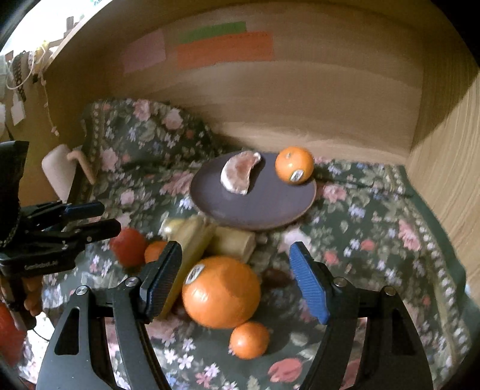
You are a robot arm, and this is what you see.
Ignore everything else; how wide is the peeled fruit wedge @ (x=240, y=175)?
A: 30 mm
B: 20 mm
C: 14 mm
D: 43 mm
D
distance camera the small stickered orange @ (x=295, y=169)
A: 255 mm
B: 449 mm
A
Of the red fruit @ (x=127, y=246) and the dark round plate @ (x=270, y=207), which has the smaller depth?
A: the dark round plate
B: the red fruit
B
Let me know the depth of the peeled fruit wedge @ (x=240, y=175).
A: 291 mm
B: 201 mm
A
